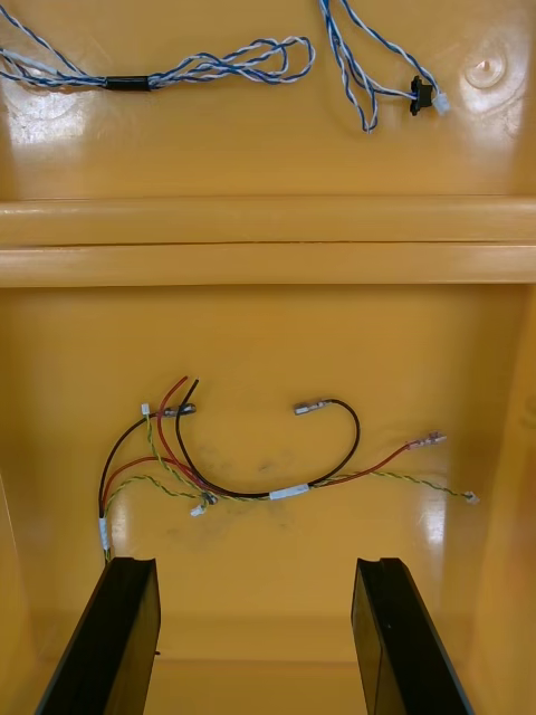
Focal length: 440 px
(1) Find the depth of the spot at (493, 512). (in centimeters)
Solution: 26.3
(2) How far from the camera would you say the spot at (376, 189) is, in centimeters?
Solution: 21.4
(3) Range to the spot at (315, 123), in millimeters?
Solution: 206
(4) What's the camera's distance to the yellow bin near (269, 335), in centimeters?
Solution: 23.6
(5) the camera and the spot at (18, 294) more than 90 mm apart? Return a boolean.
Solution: true
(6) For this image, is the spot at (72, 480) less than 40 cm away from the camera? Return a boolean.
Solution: true
